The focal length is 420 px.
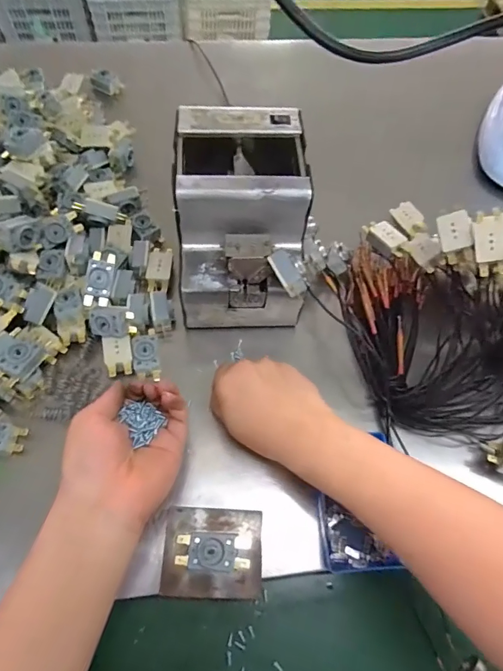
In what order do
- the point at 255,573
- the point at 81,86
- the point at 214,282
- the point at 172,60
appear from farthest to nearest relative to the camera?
the point at 172,60 > the point at 81,86 > the point at 214,282 > the point at 255,573

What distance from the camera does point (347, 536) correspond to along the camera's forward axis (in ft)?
1.219

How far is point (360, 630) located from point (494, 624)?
0.521 feet

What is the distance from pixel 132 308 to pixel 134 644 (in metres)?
0.301

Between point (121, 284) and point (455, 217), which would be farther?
point (121, 284)

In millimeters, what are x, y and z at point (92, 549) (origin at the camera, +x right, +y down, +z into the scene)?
(-105, 141, 277)

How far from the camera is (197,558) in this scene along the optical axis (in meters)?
0.327

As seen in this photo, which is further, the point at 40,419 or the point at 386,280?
the point at 386,280

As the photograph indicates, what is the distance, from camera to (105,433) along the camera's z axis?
11.77 inches

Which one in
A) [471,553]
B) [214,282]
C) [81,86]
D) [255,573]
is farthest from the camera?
[81,86]

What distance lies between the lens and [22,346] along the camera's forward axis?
0.402 meters

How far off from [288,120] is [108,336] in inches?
11.09

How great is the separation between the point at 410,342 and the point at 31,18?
2.095 meters

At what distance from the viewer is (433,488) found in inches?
11.07

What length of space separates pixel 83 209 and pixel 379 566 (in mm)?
467

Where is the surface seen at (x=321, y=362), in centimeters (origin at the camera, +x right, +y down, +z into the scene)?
(8.3, 3.2, 49.9)

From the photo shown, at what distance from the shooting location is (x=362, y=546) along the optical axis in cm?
36.9

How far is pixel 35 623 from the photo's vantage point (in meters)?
0.259

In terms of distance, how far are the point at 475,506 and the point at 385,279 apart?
26.5 cm

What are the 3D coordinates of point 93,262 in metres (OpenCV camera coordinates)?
(-0.168, -0.078, 0.445)

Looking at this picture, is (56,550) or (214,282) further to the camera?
(214,282)

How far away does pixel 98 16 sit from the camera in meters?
1.766

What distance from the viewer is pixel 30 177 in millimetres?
463
